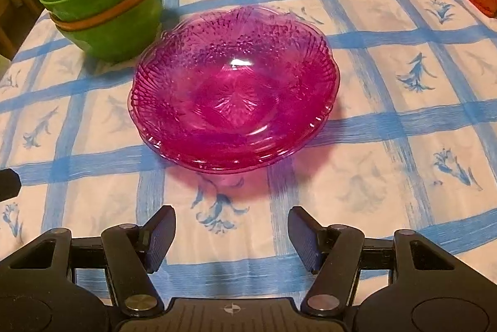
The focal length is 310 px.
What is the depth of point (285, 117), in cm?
27.1
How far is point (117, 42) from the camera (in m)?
0.33
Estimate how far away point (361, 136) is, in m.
0.26
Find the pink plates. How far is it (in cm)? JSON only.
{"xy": [232, 87], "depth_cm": 31.1}
